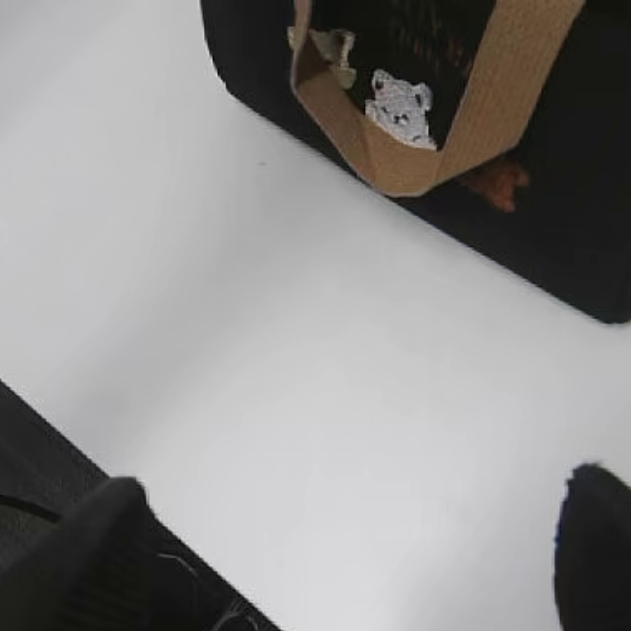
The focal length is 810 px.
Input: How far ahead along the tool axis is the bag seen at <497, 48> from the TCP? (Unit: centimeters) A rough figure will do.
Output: Around 21 cm forward.
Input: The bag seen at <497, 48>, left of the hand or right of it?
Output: Right!
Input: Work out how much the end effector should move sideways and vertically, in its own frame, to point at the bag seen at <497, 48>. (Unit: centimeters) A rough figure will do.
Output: Go 5 cm right and 6 cm up.
